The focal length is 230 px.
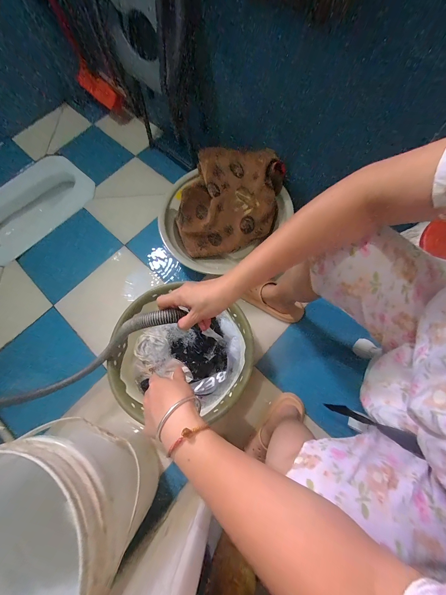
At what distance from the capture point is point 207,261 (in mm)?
823

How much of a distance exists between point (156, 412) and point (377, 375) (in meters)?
0.379

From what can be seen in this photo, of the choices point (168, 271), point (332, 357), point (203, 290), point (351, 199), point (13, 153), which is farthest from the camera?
point (13, 153)

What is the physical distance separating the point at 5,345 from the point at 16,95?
1.132 m

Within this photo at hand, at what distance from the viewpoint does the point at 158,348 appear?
66.1 cm

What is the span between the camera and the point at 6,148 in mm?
1131

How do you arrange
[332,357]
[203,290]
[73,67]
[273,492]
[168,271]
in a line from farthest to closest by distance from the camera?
[73,67], [168,271], [332,357], [203,290], [273,492]

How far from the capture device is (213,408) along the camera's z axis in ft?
1.863

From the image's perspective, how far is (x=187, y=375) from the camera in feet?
2.077

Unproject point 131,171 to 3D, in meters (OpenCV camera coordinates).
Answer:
(-0.395, -0.543, 0.983)

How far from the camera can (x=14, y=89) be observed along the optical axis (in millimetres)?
1028

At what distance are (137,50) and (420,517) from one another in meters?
1.200

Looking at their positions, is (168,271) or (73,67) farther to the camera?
(73,67)

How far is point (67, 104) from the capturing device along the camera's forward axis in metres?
1.122

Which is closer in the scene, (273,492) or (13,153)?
(273,492)

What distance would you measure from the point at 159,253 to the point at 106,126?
93.0 cm

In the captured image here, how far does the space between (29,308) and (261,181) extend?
984 mm

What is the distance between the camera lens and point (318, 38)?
43.6 centimetres

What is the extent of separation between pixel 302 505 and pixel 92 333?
31.50 inches

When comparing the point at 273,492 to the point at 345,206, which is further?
the point at 345,206

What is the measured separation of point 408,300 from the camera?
330 mm

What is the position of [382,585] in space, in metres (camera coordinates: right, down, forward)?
(0.118, 0.213, 0.168)

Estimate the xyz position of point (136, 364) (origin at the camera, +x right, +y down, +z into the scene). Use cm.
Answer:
(-25.0, 19.3, 65.5)
